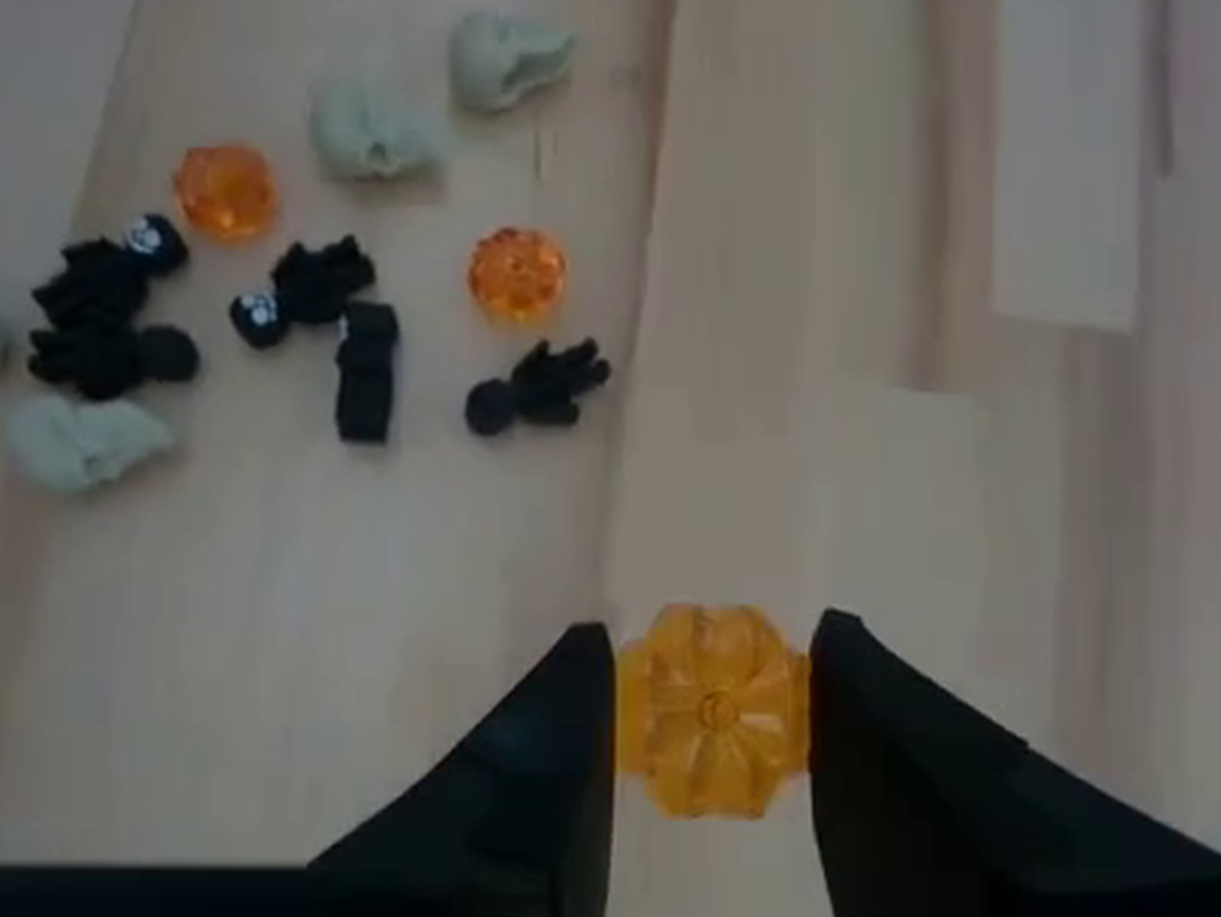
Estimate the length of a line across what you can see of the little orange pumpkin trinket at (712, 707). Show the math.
Physical size ≈ 2.1 cm
Edges: (712, 608), (712, 813)
Size in the image = 813 - 608 = 205 px
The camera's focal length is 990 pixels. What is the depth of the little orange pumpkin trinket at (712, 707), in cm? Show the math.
Distance = focal length * physical size / size in the image = 990 * 2.1 / 205 = 10.1 cm
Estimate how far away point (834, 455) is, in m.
0.245
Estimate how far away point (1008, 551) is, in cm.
24.5
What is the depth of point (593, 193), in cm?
25.2
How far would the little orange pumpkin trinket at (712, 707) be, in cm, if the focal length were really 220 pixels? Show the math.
Distance = focal length * physical size / size in the image = 220 * 2.1 / 205 = 2.3 cm
